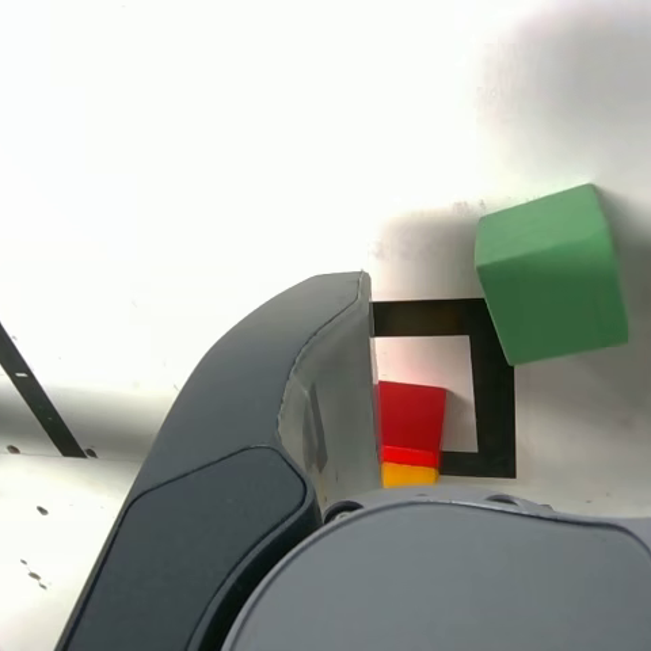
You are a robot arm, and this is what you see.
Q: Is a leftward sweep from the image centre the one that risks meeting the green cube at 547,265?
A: no
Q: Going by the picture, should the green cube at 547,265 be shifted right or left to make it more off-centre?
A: right
